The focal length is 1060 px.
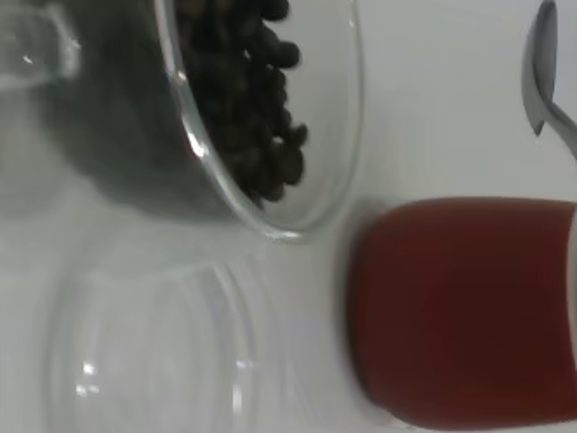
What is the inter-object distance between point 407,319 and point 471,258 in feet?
0.110

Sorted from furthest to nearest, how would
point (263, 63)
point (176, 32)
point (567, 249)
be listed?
point (567, 249) → point (263, 63) → point (176, 32)

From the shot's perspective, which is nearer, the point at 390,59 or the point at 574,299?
the point at 574,299

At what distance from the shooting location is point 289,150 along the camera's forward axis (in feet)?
0.765

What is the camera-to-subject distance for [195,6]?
0.204m

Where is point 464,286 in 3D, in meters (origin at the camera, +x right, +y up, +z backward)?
(0.065, -0.026, -0.391)

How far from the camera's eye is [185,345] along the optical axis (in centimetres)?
31.9

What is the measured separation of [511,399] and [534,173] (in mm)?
330

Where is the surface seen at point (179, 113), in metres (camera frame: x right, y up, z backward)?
(-0.020, 0.019, -0.195)

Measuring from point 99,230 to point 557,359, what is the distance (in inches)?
6.95

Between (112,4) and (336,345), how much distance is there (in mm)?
237

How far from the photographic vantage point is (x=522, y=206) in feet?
1.335

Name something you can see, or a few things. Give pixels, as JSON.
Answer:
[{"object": "spoon", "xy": [572, 131]}]

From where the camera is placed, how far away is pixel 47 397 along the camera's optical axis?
10.49 inches

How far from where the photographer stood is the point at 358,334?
41.5cm

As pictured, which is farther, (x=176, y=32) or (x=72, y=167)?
(x=72, y=167)

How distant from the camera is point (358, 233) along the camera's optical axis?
1.429ft

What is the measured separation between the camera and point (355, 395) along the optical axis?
42.1 cm
